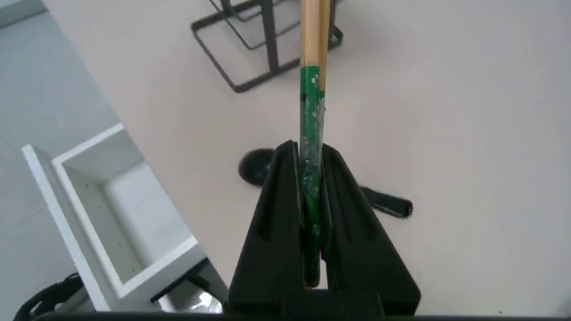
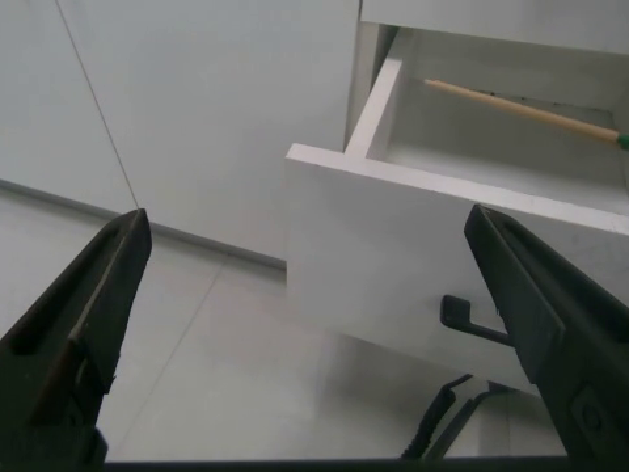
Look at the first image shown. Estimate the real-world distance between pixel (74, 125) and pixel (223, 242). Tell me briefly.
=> I get 1209 mm.
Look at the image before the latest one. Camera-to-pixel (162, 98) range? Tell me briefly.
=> It's about 345 mm away.
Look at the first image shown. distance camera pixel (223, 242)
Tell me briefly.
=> I'd say 279 mm.
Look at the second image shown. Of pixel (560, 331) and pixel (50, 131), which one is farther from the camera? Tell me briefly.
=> Pixel (50, 131), I'd say.
